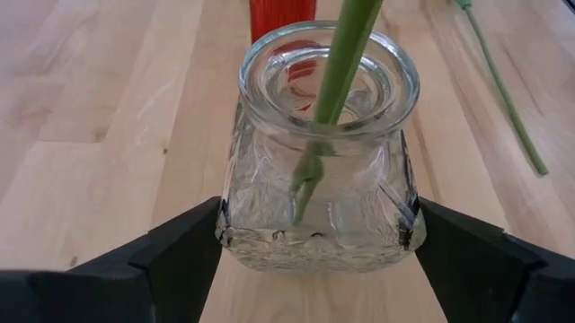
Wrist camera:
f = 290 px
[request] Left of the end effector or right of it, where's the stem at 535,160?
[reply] right
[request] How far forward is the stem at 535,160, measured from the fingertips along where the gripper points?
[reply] ~12.0 cm
